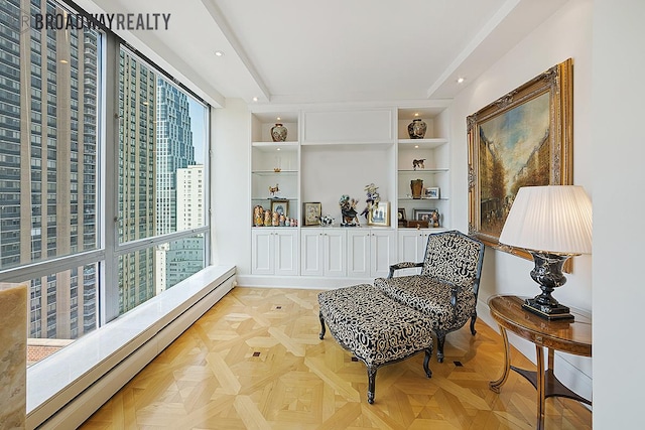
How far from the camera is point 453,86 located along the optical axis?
340 cm

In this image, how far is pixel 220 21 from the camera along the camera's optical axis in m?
2.23

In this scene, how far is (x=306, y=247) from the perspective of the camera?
4.08 m

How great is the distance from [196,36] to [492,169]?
307cm

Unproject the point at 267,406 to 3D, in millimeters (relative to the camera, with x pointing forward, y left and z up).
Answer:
(1744, 349, -1217)

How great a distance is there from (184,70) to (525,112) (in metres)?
3.40

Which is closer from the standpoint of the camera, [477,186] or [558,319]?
[558,319]

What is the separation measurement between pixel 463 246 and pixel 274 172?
2849mm

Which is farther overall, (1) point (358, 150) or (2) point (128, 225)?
(1) point (358, 150)

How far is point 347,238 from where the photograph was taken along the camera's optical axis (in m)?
4.02

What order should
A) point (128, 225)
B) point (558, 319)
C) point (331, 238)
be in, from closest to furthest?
point (558, 319), point (128, 225), point (331, 238)

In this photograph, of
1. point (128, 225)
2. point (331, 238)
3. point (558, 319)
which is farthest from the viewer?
point (331, 238)

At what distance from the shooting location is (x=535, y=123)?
7.23ft

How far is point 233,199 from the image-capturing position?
13.7 ft

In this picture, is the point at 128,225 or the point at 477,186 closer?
the point at 128,225

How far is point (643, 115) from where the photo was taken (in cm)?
84

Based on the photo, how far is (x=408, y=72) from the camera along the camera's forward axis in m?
3.24

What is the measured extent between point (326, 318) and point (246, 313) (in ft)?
4.06

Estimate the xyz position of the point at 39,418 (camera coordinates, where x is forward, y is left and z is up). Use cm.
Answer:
(137, 141, -102)

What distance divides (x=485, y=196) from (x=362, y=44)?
79.2 inches

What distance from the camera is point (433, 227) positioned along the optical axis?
4.05 metres

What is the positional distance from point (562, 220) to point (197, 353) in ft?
9.22

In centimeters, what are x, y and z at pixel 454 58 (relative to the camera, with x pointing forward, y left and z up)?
(294, -141, 167)
